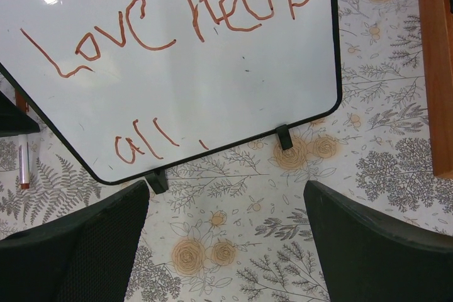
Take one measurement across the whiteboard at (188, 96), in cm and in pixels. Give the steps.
Physical size ≈ 31.8 cm
Endpoints: (24, 96), (341, 96)
Size in the image = 341 - 24 = 317 px
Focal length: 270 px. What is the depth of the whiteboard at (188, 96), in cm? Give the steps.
Depth = focal length * physical size / size in the image = 270 * 31.8 / 317 = 27.1 cm
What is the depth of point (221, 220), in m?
0.320
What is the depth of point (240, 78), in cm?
26.8
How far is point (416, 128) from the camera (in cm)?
31.4
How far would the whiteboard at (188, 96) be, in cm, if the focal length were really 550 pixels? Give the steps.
Depth = focal length * physical size / size in the image = 550 * 31.8 / 317 = 55.2 cm
